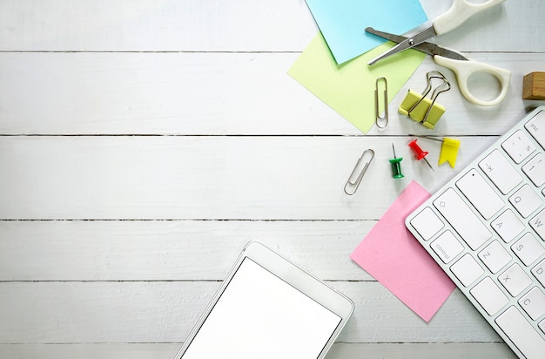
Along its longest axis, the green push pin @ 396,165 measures 0.023m.
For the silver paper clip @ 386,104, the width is 0.009m.
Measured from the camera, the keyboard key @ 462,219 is 0.503m away.
